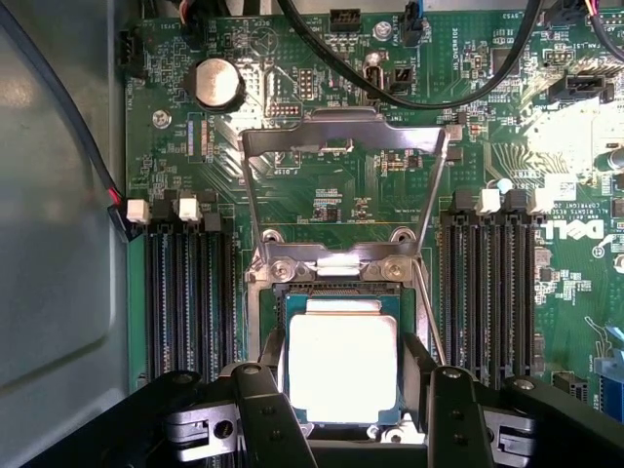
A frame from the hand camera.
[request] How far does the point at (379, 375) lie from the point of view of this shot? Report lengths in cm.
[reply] It's roughly 13.4 centimetres from the lens.
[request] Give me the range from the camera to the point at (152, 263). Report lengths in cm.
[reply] It's about 16.2 centimetres away.
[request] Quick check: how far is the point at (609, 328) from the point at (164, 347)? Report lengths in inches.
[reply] Somewhere around 7.1 inches.
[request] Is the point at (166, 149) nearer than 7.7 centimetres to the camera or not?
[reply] Nope.
